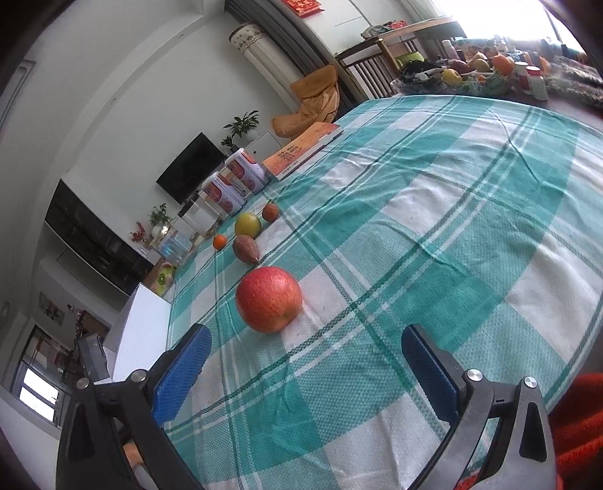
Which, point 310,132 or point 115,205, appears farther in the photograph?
point 115,205

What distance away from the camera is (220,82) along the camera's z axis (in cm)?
213.4

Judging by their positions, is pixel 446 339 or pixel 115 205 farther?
pixel 115 205

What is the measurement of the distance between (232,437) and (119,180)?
3.438 metres

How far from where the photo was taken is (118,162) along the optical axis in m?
2.151

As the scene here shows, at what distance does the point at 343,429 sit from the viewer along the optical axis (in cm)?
13.6

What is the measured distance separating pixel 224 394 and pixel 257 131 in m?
2.964

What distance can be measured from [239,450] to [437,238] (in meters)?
0.280

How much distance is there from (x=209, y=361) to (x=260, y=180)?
0.452 m

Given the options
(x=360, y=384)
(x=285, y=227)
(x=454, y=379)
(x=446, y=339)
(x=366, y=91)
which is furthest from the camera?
(x=366, y=91)

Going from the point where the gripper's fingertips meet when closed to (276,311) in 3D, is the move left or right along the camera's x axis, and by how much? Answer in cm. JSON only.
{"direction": "left", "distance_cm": 2.8}

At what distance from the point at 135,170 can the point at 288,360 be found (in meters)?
3.309

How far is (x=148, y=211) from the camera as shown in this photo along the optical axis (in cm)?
260.2

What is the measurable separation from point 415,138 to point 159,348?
23.92 inches

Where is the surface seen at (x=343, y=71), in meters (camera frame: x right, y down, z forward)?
(0.376, -1.863, 1.734)

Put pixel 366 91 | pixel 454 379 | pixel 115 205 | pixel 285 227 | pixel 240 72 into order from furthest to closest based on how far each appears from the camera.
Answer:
1. pixel 115 205
2. pixel 240 72
3. pixel 366 91
4. pixel 285 227
5. pixel 454 379

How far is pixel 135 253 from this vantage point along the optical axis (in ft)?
8.762

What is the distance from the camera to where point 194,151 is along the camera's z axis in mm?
2442

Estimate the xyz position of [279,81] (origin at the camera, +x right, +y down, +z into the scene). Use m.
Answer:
(-0.308, -2.078, 2.133)

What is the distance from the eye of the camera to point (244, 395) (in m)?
0.209

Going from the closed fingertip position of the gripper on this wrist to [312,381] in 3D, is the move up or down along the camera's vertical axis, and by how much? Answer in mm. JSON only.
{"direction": "down", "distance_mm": 68}

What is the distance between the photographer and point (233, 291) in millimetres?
352

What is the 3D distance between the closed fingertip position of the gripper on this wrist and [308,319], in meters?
0.101

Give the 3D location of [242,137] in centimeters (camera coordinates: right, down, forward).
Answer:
(-77.2, -150.8, 251.7)

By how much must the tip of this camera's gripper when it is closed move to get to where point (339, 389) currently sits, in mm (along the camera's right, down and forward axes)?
(26, 67, 32)

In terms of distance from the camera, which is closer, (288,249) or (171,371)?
(171,371)

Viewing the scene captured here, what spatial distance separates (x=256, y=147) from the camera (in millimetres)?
2550
